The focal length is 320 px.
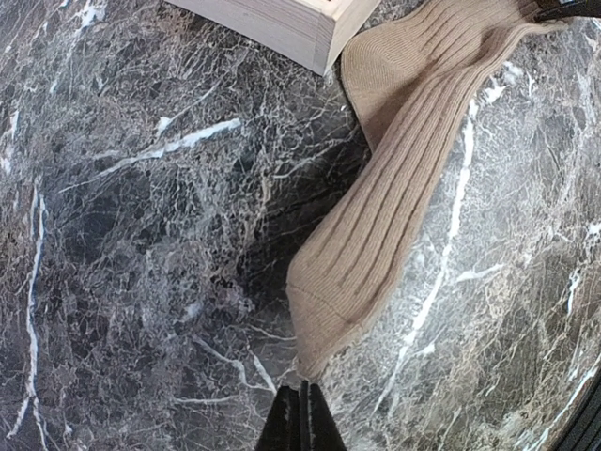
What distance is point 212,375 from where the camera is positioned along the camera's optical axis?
0.16m

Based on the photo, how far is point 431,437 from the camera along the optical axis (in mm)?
160

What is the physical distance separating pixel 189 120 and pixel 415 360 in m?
0.18

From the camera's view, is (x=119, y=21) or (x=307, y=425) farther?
(x=119, y=21)

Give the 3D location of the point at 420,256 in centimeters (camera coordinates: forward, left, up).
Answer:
(15.7, -6.6, -1.6)

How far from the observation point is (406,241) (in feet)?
0.40

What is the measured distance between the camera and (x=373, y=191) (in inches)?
4.92

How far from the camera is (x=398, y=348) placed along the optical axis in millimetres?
158

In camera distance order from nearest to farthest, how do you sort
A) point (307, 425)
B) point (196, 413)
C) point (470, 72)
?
point (307, 425), point (470, 72), point (196, 413)

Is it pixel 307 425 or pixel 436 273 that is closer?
pixel 307 425

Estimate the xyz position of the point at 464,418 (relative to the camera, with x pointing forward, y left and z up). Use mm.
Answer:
(160, -109, -122)

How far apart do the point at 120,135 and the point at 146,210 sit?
4.6cm

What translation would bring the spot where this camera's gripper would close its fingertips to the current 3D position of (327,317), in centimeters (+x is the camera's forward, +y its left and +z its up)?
(2.4, -1.0, 2.0)

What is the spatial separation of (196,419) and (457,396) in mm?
157

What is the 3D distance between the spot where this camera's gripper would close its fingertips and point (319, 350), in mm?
26

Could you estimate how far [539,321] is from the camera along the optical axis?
0.16 metres

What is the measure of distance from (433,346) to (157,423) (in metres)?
0.17

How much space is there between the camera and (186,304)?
0.16 meters

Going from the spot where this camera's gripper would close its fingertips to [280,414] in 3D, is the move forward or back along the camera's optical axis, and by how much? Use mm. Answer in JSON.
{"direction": "back", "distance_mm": 19}

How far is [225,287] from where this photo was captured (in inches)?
6.22

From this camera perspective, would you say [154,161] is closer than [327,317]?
No

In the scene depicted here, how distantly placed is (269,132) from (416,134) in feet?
0.23

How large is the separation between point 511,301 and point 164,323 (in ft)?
0.65

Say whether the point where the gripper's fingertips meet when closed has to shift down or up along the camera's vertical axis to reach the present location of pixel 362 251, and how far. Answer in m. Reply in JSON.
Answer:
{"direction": "up", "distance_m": 0.045}

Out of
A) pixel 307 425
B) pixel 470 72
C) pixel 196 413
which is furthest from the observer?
pixel 196 413

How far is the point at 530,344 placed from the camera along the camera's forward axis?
0.16m

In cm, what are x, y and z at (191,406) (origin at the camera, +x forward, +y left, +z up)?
(16.0, 5.8, -10.3)
